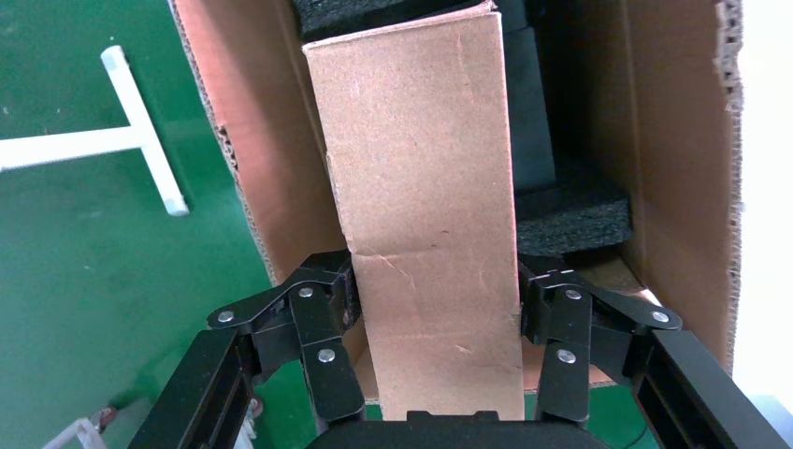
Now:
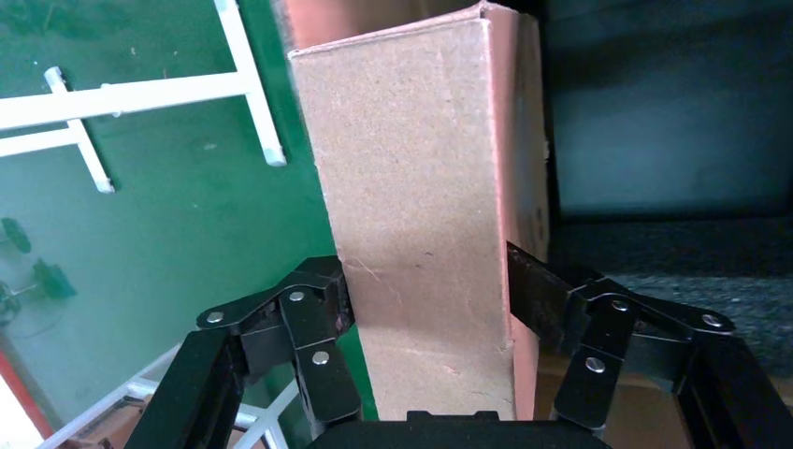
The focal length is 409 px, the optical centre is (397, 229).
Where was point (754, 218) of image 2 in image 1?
[537, 191]
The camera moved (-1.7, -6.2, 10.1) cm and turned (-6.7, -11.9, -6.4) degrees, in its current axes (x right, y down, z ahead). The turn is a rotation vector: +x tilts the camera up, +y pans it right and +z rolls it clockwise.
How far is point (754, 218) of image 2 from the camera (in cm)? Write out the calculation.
Same point in image 1: (537, 191)
Lens distortion: small
With the camera's turn undone = (537, 191) rotated by (6.7, 11.9, 6.4) degrees = (651, 158)
Disparity in x = 651 - 754 = -103 px
Pixels from centre = 651 - 397 = 254 px
Depth = (focal length * move right - pixels from centre * move ahead) / disparity = (409 * (-1.7) - 254 * 10.1) / (-103) = (-695.3 - 2565.4) / (-103) = -3260.7 / (-103) = 31.7 cm
